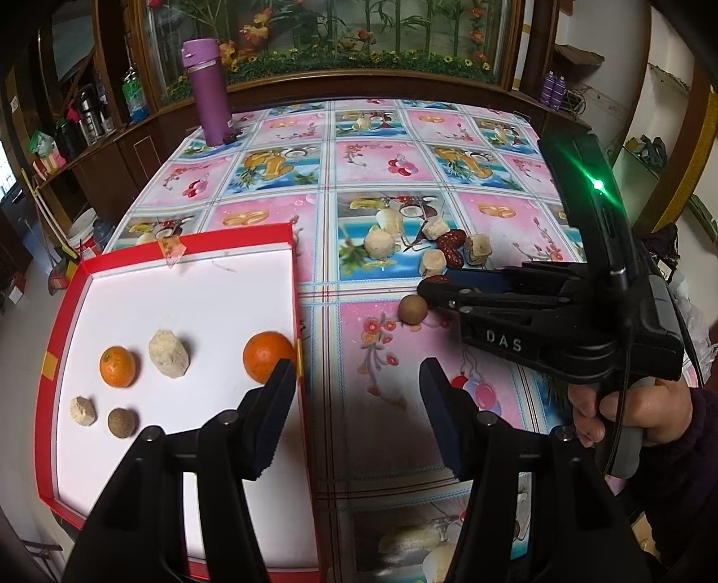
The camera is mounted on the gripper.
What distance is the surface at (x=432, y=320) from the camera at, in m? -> 0.202 m
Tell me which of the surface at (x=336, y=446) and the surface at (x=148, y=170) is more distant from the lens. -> the surface at (x=148, y=170)
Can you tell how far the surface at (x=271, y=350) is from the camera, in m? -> 0.152 m
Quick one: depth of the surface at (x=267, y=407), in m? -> 0.084 m
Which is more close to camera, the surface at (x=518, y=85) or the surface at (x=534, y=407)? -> the surface at (x=534, y=407)
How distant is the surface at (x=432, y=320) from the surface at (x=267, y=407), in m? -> 0.148 m
